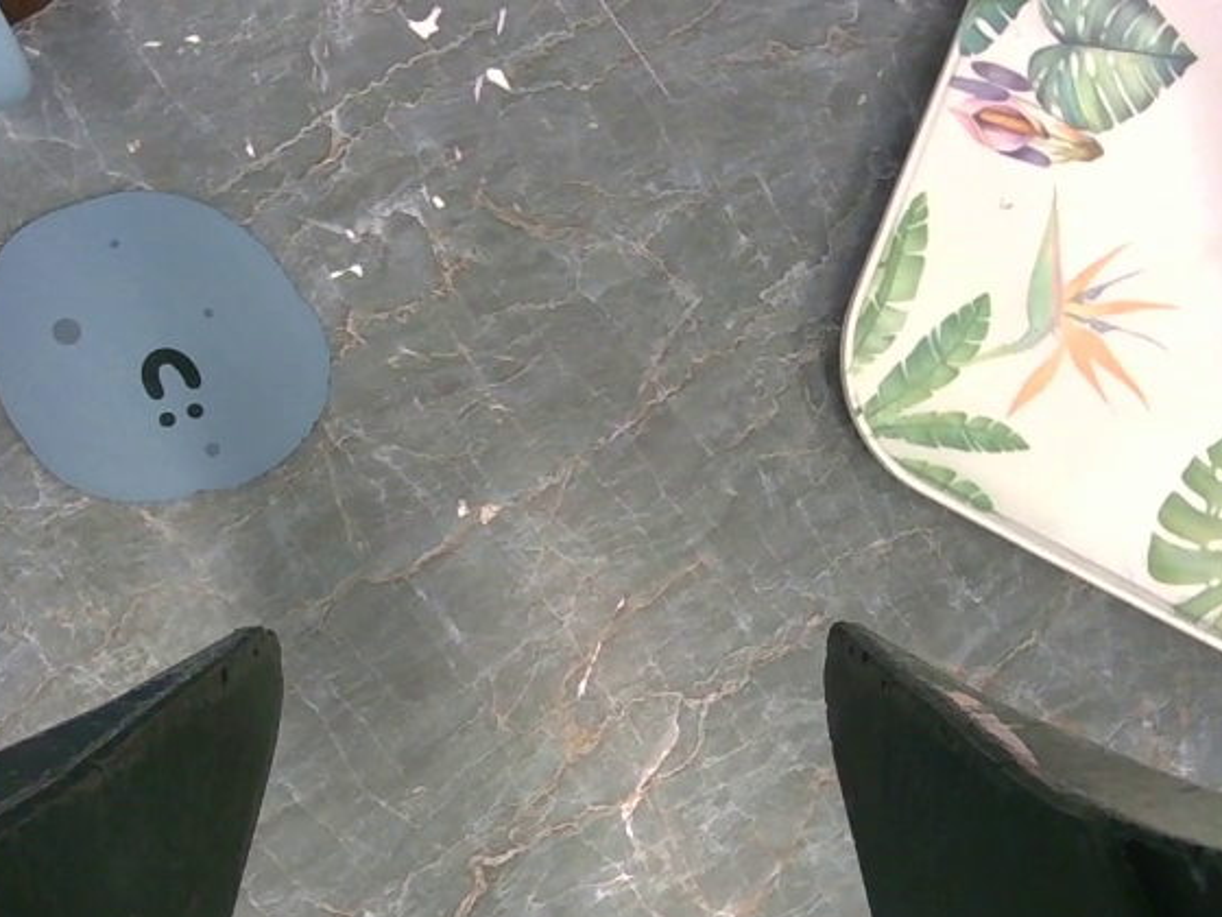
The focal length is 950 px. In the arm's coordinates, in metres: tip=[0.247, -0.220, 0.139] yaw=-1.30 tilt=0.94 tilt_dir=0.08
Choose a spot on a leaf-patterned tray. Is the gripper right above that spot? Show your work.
Leaf-patterned tray: pixel (1159, 343)
Where the gripper would land: (442, 608)
Error right in the image ≈ 0.254 m
Error up in the image ≈ 0.088 m
Image right, in the arm's axes = (cos(yaw), sin(yaw)) = (cos(-1.30), sin(-1.30)) = (0.267, -0.964)
Image up, in the arm's axes = (-sin(yaw), cos(yaw)) = (0.964, 0.267)
Move = error right × image right + error up × image up = 0.254 × (0.267, -0.964) + 0.088 × (0.964, 0.267) = (0.153, -0.221) m
New position = tip + move = (0.247, -0.220) + (0.153, -0.221) = (0.400, -0.441) m
Length of the move = √(0.153² + (-0.221)²) = 0.269 m
Lined up (within 0.02 m)? 0.269 ≥ 0.02, so no
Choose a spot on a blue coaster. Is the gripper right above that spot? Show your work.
Blue coaster: pixel (149, 328)
Where the gripper would land: (442, 608)
Error right in the image ≈ -0.080 m
Error up in the image ≈ 0.076 m
Image right, in the arm's axes = (cos(yaw), sin(yaw)) = (cos(-1.30), sin(-1.30)) = (0.267, -0.964)
Image up, in the arm's axes = (-sin(yaw), cos(yaw)) = (0.964, 0.267)
Move = error right × image right + error up × image up = -0.080 × (0.267, -0.964) + 0.076 × (0.964, 0.267) = (0.052, 0.097) m
New position = tip + move = (0.247, -0.220) + (0.052, 0.097) = (0.299, -0.123) m
Length of the move = √(0.052² + 0.097²) = 0.110 m
Lined up (within 0.02 m)? 0.110 ≥ 0.02, so no
